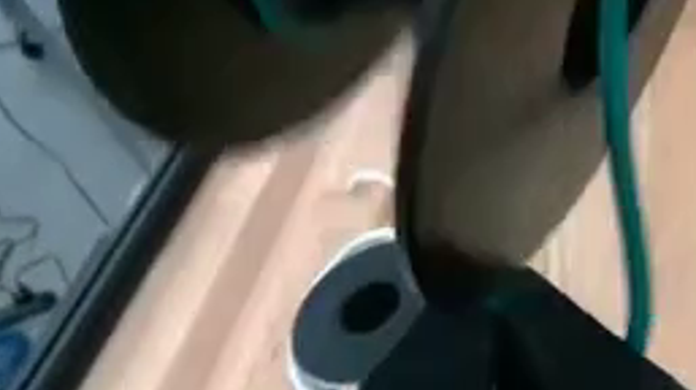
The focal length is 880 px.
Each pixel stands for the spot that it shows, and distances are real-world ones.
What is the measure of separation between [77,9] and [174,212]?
0.453 meters

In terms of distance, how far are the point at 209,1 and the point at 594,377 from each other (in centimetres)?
4.7

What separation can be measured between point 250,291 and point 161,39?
0.365m

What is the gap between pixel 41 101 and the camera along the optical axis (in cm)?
296.5

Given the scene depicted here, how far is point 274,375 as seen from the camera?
1.261 feet

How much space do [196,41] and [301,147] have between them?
0.434 meters

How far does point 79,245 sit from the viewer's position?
84.66 inches

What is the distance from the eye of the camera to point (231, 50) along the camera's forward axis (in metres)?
0.086

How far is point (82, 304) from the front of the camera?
461 millimetres

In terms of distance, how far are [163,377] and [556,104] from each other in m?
0.364

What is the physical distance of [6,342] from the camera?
1967 mm

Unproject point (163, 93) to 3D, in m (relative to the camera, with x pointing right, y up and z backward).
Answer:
(-0.017, 0.010, -0.083)

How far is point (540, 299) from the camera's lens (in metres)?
0.092

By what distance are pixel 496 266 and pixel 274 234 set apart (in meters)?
0.374

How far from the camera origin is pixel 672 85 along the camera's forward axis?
0.401 meters

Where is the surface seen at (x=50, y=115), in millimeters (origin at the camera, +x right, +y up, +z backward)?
(-939, 257, -2858)

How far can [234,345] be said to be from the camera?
41.3 cm

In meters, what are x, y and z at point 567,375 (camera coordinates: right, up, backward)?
(0.019, -0.015, -0.075)
